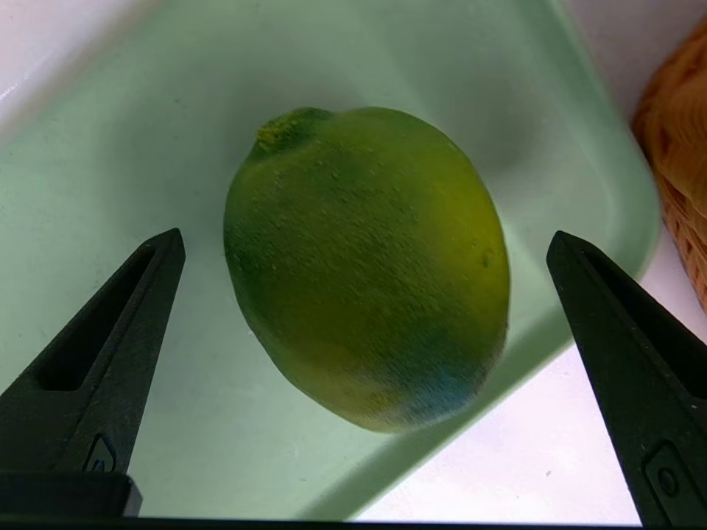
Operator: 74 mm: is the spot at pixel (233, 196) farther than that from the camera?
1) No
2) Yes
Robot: 2
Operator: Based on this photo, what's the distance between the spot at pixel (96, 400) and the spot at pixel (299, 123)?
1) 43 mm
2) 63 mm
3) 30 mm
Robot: 2
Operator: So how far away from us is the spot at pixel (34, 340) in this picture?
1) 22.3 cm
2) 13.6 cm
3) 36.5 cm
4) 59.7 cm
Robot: 2
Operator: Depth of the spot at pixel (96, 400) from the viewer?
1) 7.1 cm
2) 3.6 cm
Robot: 1
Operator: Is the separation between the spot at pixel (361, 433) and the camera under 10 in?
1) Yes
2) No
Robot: 1
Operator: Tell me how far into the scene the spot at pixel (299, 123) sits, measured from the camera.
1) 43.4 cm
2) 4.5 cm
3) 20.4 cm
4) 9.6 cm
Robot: 4
